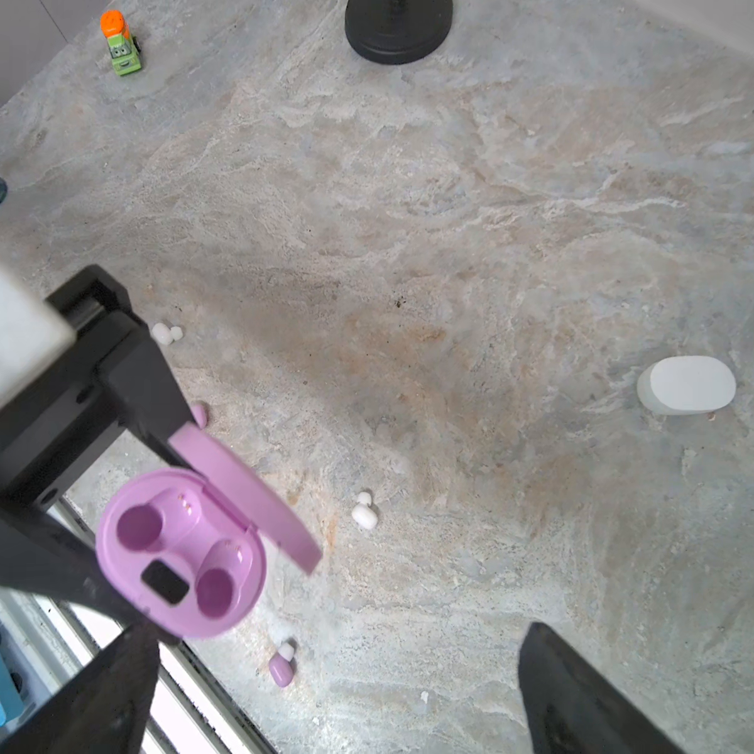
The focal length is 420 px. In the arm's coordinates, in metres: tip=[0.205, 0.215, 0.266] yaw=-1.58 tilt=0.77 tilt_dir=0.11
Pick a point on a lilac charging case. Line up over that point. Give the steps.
Lilac charging case: pixel (181, 554)
Where the gripper would land: (359, 575)
Gap right in the image: about -0.048 m
Gap up in the image: about 0.019 m
Image right, in the arm's axes = (cos(yaw), sin(yaw)) = (cos(-1.58), sin(-1.58)) = (-0.009, -1.000)
Image up, in the arm's axes = (-sin(yaw), cos(yaw)) = (1.000, -0.009)
Move = gap right * image right + gap up * image up = -0.048 * (-0.009, -1.000) + 0.019 * (1.000, -0.009) = (0.019, 0.048) m
New position = tip + move = (0.205, 0.215) + (0.019, 0.048) = (0.224, 0.263) m
Length of the move = sqrt(0.019^2 + 0.048^2) = 0.052 m
Lined up before moving (within 0.02 m)? 0.052 >= 0.02, so no
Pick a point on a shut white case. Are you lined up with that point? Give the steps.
Shut white case: pixel (688, 384)
Where the gripper would land: (359, 575)
Gap right in the image: about 0.253 m
Gap up in the image: about 0.129 m
Image right, in the arm's axes = (cos(yaw), sin(yaw)) = (cos(-1.58), sin(-1.58)) = (-0.009, -1.000)
Image up, in the arm's axes = (-sin(yaw), cos(yaw)) = (1.000, -0.009)
Move = gap right * image right + gap up * image up = 0.253 * (-0.009, -1.000) + 0.129 * (1.000, -0.009) = (0.127, -0.254) m
New position = tip + move = (0.205, 0.215) + (0.127, -0.254) = (0.332, -0.039) m
Length of the move = sqrt(0.127^2 + (-0.254)^2) = 0.284 m
Lined up (within 0.02 m)? 0.284 >= 0.02, so no
